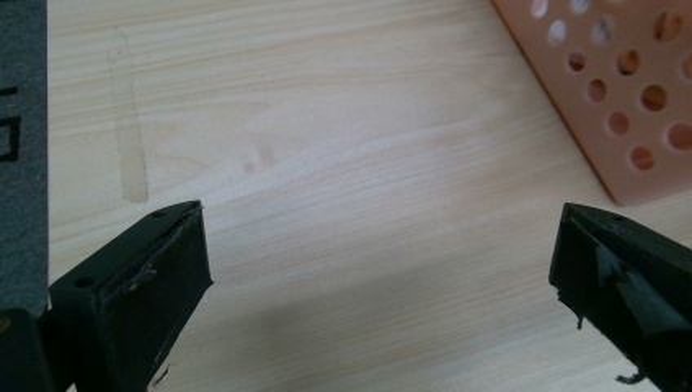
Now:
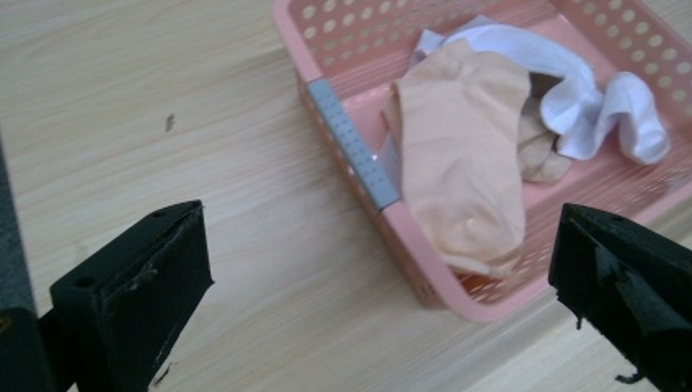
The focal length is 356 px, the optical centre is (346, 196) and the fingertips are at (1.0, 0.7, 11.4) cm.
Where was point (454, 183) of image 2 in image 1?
out of view
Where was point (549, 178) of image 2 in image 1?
out of view
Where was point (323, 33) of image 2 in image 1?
out of view
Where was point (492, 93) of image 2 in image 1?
out of view
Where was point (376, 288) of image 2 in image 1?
[536, 160]
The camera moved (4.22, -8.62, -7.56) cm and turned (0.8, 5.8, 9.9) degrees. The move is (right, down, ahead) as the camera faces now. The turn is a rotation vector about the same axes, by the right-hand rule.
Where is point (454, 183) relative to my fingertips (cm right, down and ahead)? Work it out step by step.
Same point in image 1: out of view, so can't triangulate
Depth: about 21.8 cm
Right of the camera = (x - centre x) * depth / focal length = (454 - 346) * 21.8 / 356 = 6.6 cm
Down from the camera = (y - centre y) * depth / focal length = (183 - 196) * 21.8 / 356 = -0.8 cm
From the fingertips = (right, down, depth) - fingertips = (6.6, -0.8, 21.8) - (1.0, 0.7, 11.4) = (5.6, -1.5, 10.4) cm
Between the fingers? no
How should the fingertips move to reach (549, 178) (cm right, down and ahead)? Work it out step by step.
Same point in image 1: out of view, so can't triangulate
Depth: about 25.9 cm
Right of the camera = (x - centre x) * depth / focal length = (549 - 346) * 25.9 / 356 = 14.8 cm
Down from the camera = (y - centre y) * depth / focal length = (178 - 196) * 25.9 / 356 = -1.3 cm
From the fingertips = (right, down, depth) - fingertips = (14.8, -1.3, 25.9) - (1.0, 0.7, 11.4) = (13.8, -2.0, 14.5) cm
Between the fingers? no
